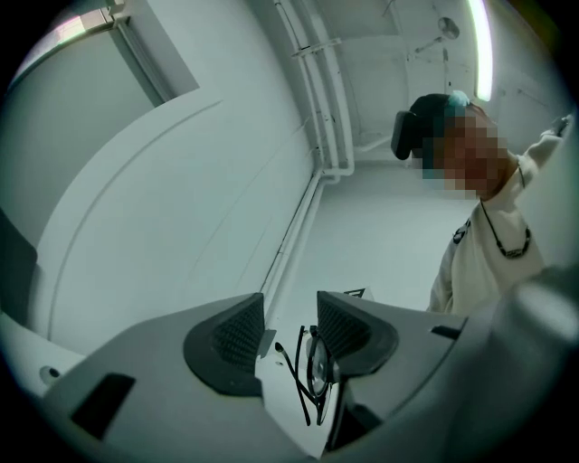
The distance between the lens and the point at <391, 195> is 145.0 cm.
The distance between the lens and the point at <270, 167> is 90.6 cm.
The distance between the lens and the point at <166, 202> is 39.2 cm.
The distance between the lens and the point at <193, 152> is 44.4 cm.
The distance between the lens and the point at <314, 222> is 147.5 cm.
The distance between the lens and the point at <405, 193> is 141.6 cm.
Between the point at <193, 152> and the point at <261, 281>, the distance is 85.4 cm.
